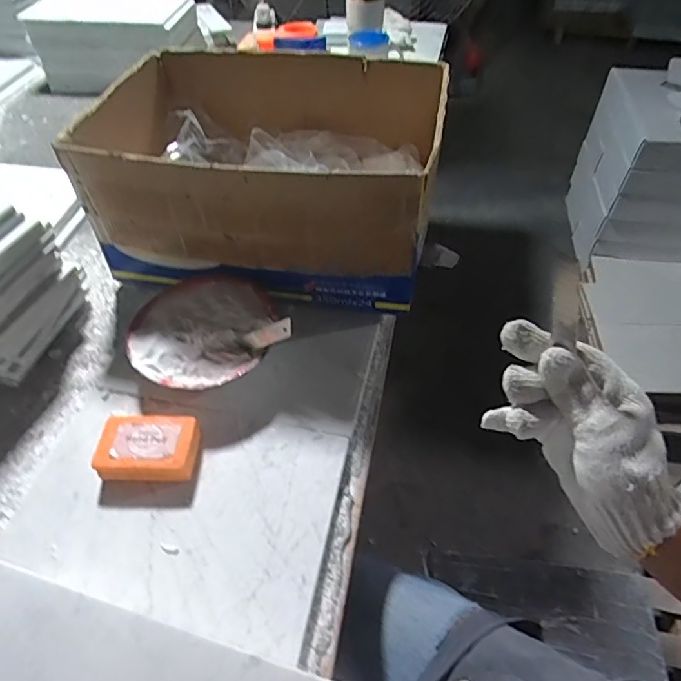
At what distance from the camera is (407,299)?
0.640 metres

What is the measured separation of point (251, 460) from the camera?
0.534m

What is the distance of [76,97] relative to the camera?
3.740 feet

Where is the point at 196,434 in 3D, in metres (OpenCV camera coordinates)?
(-0.149, 0.097, 0.533)

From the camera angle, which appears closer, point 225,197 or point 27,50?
point 225,197

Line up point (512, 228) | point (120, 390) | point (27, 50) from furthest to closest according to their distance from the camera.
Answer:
1. point (512, 228)
2. point (27, 50)
3. point (120, 390)

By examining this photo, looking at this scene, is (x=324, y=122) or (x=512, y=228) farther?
(x=512, y=228)

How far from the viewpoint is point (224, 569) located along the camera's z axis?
46.7cm

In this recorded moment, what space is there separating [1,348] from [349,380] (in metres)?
0.395

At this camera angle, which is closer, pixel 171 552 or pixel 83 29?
pixel 171 552

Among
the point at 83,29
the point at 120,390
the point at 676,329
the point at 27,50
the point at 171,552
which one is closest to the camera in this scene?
the point at 171,552

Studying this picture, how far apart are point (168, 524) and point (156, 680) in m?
0.150

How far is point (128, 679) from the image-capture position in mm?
360

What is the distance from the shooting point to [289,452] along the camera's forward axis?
535 millimetres

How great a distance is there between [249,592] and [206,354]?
25.2 centimetres

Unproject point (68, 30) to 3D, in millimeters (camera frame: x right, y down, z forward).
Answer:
(-566, -645, 1076)

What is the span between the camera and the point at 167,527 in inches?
19.33

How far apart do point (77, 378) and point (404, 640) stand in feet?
1.535

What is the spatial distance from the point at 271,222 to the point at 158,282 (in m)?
0.219

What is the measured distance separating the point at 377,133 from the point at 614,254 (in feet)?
3.747

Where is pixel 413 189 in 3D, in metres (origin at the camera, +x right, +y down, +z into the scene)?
(0.073, -0.151, 0.517)

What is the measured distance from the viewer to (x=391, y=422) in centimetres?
140.5

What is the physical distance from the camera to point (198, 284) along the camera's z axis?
64.1 cm
